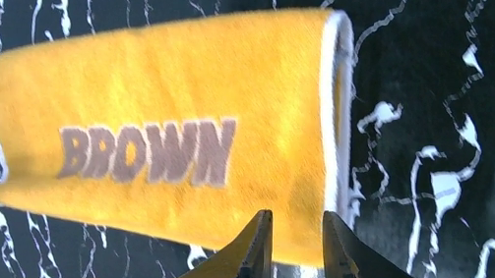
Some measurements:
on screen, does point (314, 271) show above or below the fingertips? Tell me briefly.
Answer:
In the photo, point (314, 271) is below the fingertips.
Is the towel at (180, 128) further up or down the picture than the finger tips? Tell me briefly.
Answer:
In the picture, the towel at (180, 128) appears further up.
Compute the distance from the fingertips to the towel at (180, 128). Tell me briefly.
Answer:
Approximately 10.1 cm.
